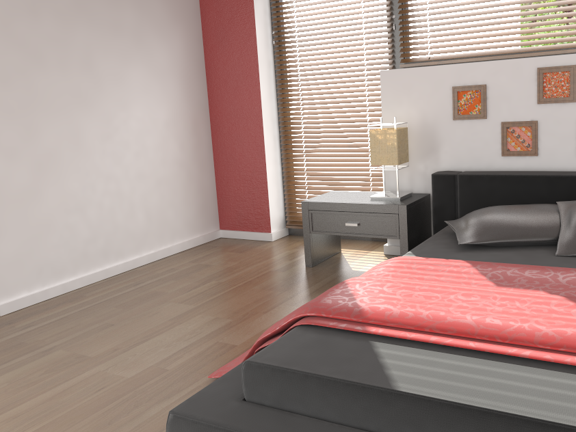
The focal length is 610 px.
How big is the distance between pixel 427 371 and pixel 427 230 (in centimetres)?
216

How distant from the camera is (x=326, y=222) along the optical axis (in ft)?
12.2

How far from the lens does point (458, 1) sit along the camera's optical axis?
3.78 m

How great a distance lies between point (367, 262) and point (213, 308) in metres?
1.12

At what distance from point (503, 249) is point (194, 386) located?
4.93 ft

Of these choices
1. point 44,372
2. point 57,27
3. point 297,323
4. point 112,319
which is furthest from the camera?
point 57,27

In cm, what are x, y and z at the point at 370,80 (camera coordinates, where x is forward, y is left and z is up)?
(414, -57, 94)

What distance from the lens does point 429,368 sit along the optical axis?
1.64 meters

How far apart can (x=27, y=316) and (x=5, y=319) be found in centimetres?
11

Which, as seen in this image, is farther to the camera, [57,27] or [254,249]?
[254,249]

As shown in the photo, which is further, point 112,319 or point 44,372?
point 112,319

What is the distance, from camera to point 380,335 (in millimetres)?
1896

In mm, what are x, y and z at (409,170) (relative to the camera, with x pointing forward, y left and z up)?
(3828, -773, 290)

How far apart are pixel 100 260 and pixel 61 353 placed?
121 cm

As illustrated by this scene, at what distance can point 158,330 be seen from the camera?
9.70ft

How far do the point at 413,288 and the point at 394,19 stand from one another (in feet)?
7.99

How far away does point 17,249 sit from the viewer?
11.2 ft

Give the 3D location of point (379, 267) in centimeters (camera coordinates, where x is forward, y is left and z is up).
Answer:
(255, -39, -22)

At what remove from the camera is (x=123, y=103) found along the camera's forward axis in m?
4.01

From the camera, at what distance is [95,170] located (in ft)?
12.6

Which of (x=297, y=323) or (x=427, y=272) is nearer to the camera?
(x=297, y=323)

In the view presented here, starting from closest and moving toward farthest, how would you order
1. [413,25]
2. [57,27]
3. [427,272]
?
[427,272] < [57,27] < [413,25]

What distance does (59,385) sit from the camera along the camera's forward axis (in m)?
2.44
